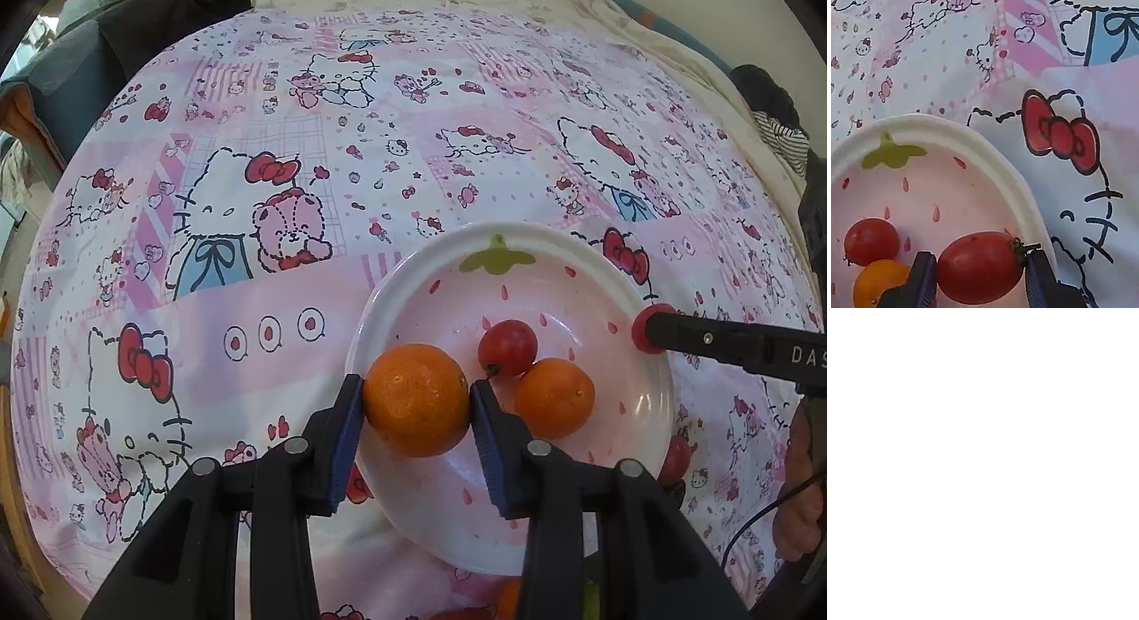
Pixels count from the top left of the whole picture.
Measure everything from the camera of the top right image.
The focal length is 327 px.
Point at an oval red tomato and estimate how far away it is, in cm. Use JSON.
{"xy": [980, 268], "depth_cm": 11.5}
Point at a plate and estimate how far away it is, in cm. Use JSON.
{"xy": [1020, 191], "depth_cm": 14.7}
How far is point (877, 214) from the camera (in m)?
0.211
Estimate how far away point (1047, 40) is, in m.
0.161
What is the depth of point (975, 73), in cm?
18.2
